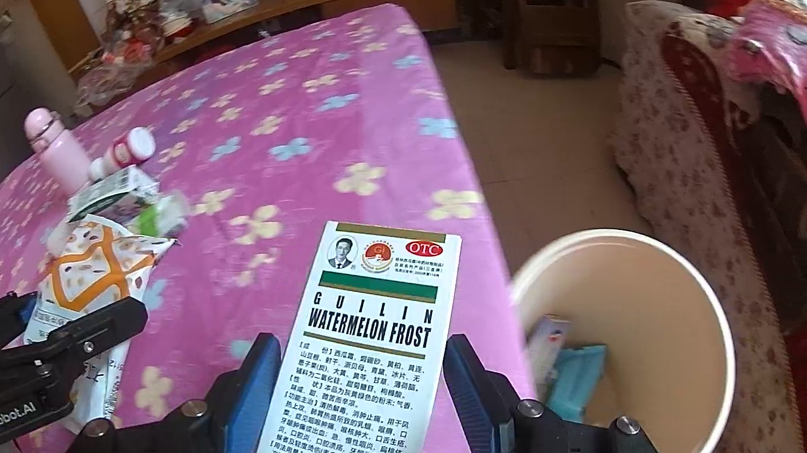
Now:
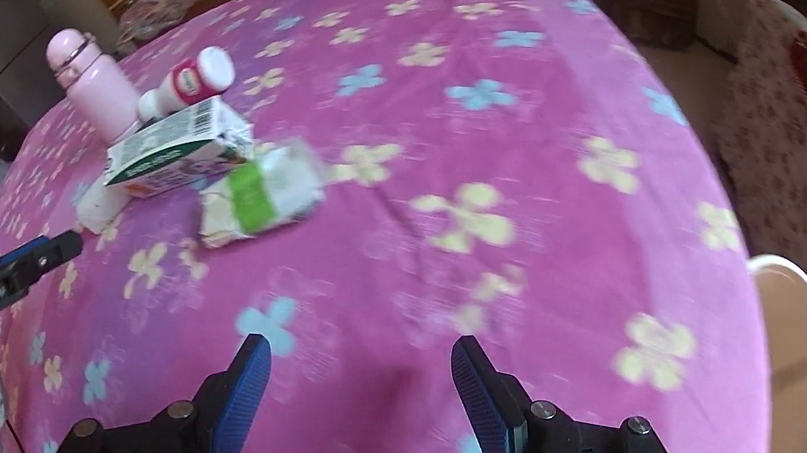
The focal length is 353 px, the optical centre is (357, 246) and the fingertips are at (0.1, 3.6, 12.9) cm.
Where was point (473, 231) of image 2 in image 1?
[257, 232]
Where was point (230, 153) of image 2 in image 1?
[141, 201]
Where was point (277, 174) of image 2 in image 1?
[163, 211]
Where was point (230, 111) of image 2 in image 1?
[142, 175]
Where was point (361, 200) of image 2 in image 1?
[206, 223]
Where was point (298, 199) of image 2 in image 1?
[170, 224]
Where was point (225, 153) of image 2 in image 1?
[138, 201]
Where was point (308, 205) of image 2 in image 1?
[175, 227]
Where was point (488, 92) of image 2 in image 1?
[296, 147]
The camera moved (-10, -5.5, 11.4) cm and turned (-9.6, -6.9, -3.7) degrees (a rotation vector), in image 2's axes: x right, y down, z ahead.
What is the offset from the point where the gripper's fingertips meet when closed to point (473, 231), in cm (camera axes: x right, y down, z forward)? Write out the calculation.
In image 1: (257, 232)
Lens distortion: small
Without the rotation = (257, 232) rotated by (9.6, 6.9, 3.7) degrees = (303, 168)
Parallax in x = 303 - 473 = -170 px
Pixels from centre = 303 - 357 = -54 px
Depth = (focal length * move right - pixels from centre * move ahead) / parallax = (353 * (-10) - (-54) * 11.4) / (-170) = (-3530 - (-615.6)) / (-170) = -2914.4 / (-170) = 17.1 cm
Right of the camera: about 5.8 cm
Down from the camera: about -0.8 cm
Offset = (right, down, depth) - fingertips = (5.8, -0.8, 17.1) - (0.1, 3.6, 12.9) = (5.7, -4.4, 4.2) cm
Between the fingers? no
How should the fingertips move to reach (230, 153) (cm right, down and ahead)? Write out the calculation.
In image 1: (141, 201)
Lens distortion: too large to triangulate
Depth: about 21.9 cm
Right of the camera: about -8.5 cm
Down from the camera: about -6.3 cm
Offset = (right, down, depth) - fingertips = (-8.5, -6.3, 21.9) - (0.1, 3.6, 12.9) = (-8.6, -9.9, 9.0) cm
Between the fingers? no
